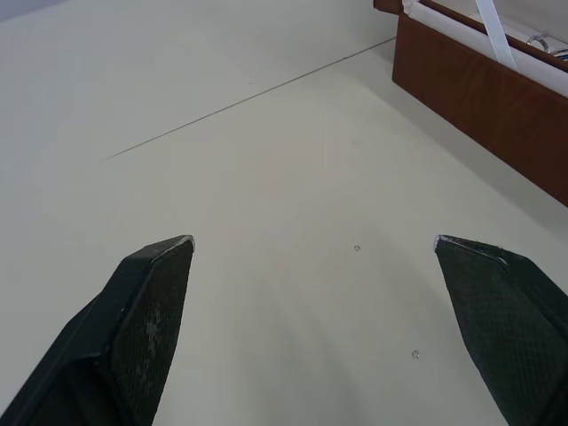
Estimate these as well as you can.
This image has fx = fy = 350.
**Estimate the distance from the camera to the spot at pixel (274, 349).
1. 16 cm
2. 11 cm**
1

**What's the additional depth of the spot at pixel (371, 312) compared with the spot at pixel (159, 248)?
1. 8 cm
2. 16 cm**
1

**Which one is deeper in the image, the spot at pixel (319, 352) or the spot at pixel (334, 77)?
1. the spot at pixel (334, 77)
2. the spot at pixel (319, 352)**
1

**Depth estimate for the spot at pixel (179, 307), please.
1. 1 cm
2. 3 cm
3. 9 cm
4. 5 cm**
3

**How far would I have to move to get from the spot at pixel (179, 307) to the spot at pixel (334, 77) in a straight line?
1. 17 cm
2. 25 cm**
2

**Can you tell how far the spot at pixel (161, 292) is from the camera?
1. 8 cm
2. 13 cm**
1

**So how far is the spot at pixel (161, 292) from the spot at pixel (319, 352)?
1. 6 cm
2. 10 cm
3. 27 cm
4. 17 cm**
2

